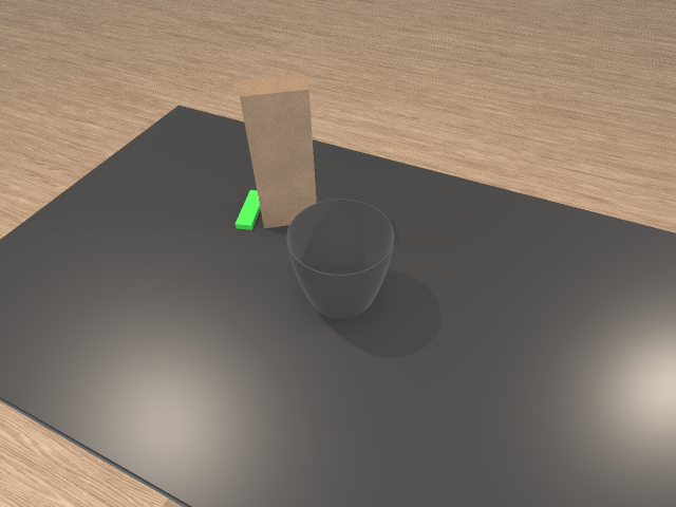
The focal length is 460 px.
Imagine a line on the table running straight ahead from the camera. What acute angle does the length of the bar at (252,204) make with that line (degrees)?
10 deg
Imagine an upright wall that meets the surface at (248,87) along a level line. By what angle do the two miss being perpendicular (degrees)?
0 deg
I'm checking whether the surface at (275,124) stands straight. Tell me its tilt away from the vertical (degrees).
0 deg
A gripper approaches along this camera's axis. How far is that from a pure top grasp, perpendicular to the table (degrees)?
43 deg
